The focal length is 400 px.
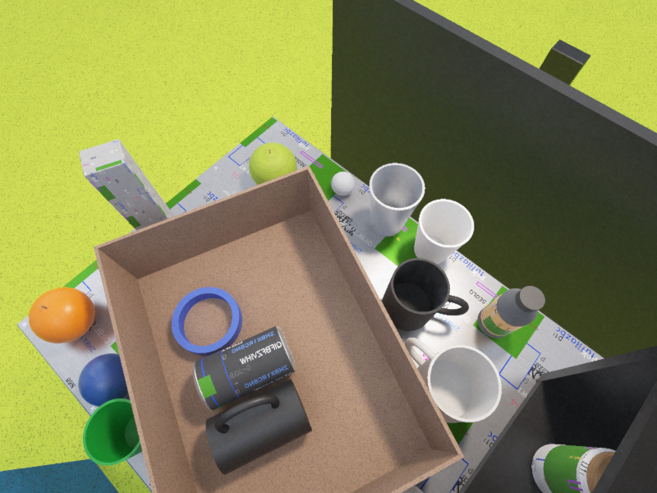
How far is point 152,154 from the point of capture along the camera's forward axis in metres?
1.57

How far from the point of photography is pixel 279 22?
1895 millimetres

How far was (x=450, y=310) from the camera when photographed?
1.851ft

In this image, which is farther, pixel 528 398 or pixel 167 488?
pixel 528 398

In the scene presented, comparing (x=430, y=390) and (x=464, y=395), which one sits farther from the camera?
(x=464, y=395)

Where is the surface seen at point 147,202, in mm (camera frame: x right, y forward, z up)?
(-252, 551, 61)

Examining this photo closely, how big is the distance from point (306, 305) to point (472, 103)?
0.42m

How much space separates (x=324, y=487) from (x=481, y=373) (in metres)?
0.24

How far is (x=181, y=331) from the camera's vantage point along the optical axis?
56.0 cm

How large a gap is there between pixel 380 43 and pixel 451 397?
58.1 centimetres

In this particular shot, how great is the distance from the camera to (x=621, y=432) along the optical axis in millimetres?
482

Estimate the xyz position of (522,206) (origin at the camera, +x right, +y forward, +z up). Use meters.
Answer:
(0.356, 0.727, 0.073)

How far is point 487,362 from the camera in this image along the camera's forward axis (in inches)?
18.73

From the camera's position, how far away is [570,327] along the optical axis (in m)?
0.89

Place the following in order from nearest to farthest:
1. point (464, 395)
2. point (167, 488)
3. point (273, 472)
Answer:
point (167, 488) → point (273, 472) → point (464, 395)

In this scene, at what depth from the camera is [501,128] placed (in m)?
0.64

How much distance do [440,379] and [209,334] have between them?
33.4 centimetres

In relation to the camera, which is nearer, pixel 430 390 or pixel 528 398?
pixel 430 390

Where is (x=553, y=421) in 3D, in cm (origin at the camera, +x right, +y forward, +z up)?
(29.5, 51.9, -23.0)

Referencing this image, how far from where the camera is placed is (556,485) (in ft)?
1.45

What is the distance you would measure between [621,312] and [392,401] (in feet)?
1.68

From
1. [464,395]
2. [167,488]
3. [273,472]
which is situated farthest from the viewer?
[464,395]

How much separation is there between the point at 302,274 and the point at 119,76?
163.5 cm
